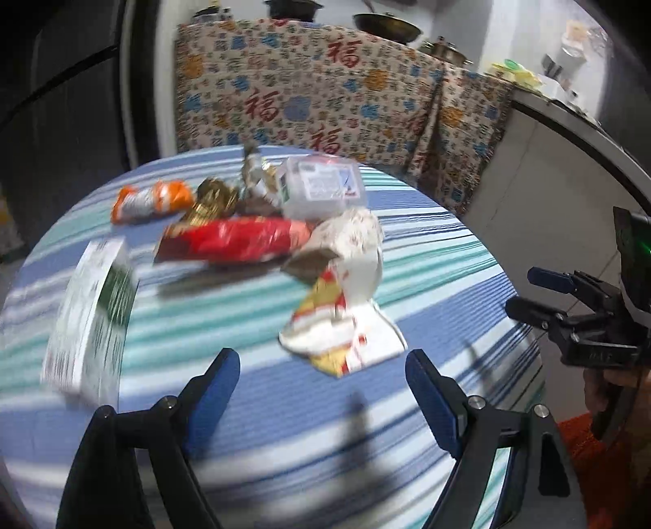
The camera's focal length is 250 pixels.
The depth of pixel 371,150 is 35.4 inches.
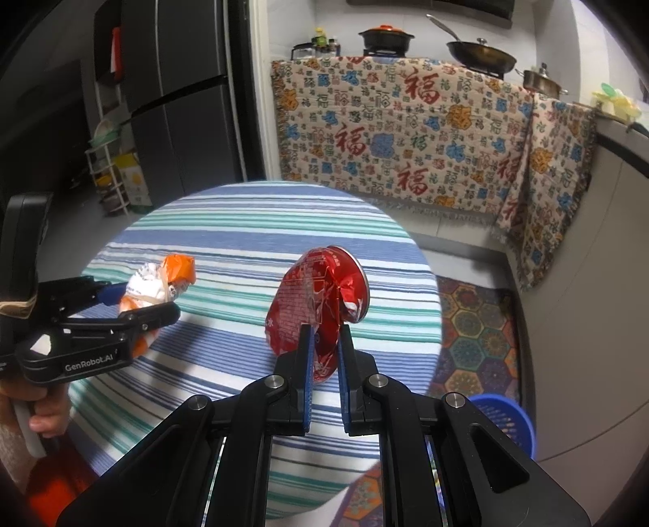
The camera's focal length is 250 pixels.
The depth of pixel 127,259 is 14.6 inches.
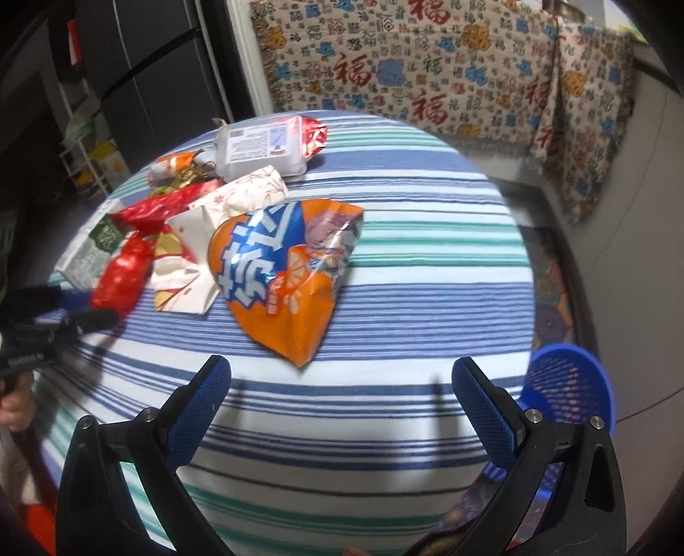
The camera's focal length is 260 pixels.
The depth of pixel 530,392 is 17.1 inches.
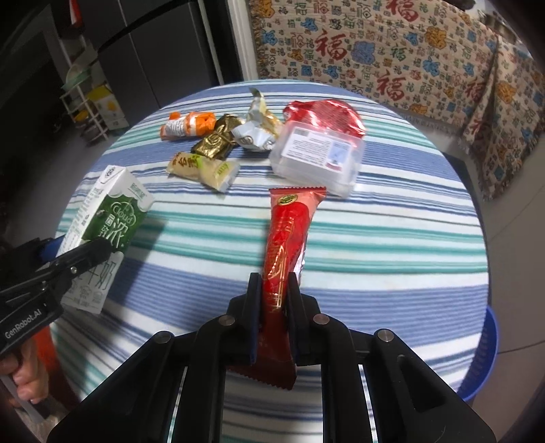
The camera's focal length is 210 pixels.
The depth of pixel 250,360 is 2.5 inches.
